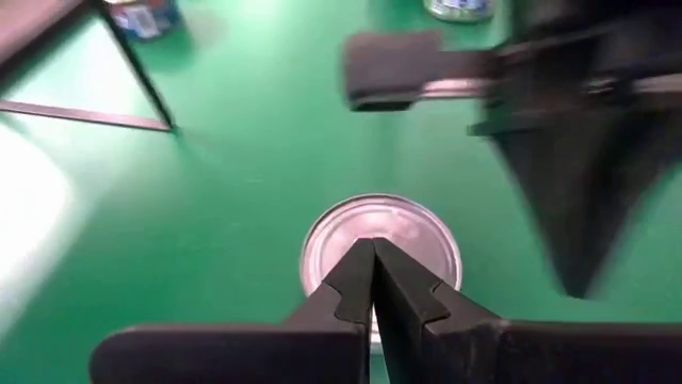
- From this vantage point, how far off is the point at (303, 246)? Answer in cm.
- Its depth is about 22.5 cm.
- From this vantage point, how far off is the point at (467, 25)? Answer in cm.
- Its depth is about 38.1 cm.
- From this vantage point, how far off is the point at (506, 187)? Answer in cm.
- Its depth is about 25.1 cm.
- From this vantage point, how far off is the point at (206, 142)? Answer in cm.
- Its depth is about 28.7 cm.
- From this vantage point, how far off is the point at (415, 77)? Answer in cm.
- Its depth is about 10.7 cm.
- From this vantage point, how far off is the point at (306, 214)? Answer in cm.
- Its depth is about 24.3 cm.
